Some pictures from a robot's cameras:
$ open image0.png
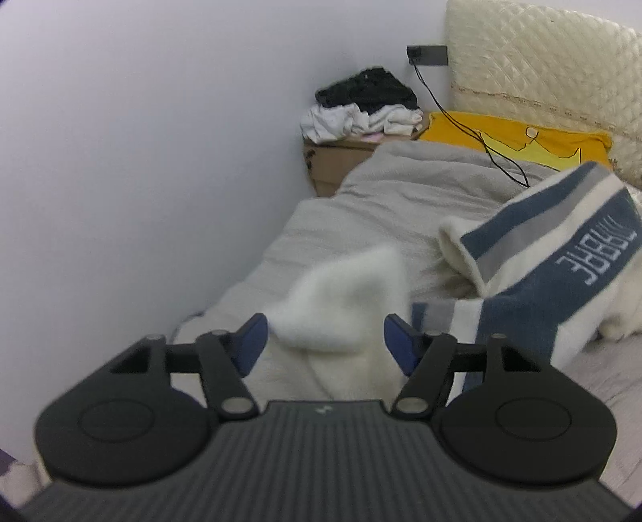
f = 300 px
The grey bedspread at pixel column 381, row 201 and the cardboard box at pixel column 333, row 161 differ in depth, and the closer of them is the grey bedspread.
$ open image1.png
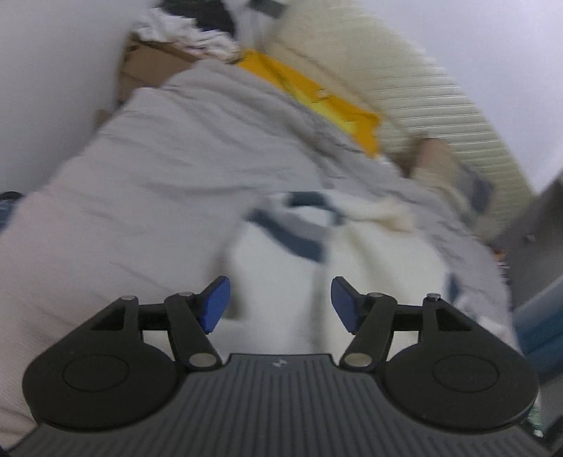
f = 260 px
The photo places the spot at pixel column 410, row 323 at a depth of 3.3 inches.
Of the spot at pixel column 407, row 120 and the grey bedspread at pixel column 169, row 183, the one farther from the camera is the spot at pixel column 407, row 120.
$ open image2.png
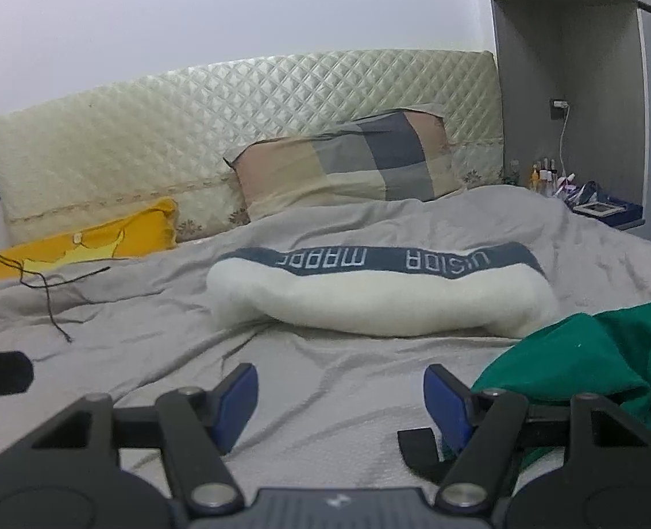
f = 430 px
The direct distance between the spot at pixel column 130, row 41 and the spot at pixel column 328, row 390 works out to 48.4 inches.
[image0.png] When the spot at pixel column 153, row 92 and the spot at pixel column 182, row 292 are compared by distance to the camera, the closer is the spot at pixel column 153, row 92.
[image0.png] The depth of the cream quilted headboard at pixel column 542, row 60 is 24.3 inches.
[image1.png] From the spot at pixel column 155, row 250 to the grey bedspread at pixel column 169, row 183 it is 4.9 inches.
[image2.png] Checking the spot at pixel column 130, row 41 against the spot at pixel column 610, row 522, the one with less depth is the spot at pixel column 610, row 522.
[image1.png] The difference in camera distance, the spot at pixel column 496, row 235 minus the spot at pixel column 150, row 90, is 33.9 inches.
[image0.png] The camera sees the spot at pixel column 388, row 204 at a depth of 24.3 inches.
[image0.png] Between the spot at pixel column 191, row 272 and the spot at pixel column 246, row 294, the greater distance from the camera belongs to the spot at pixel column 191, row 272.
